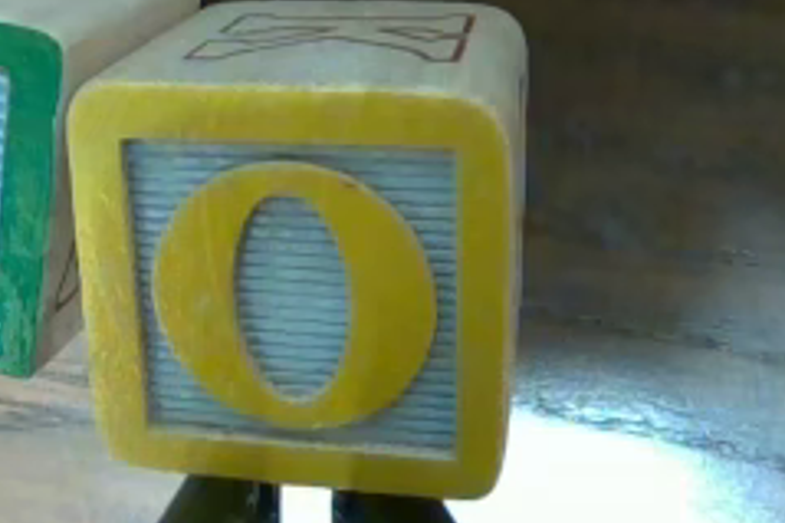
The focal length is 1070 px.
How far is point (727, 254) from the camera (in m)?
0.10
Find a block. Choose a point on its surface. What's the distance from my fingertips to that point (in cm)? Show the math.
Where the fingertips would meet: pixel (283, 485), depth ~ 9.5 cm
Block: pixel (297, 143), depth ~ 6.7 cm
Forward = object depth - fingertip depth = 6.7 - 9.5 = -2.8 cm
Right of the fingertips ~ 0.1 cm
Down from the fingertips ~ -3.1 cm
Total distance = sqrt(forward**2 + right**2 + down**2) = sqrt((-2.8)**2 + 0.1**2 + (-3.1)**2) = 4.2 cm
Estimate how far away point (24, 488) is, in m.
0.12
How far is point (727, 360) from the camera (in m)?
0.10
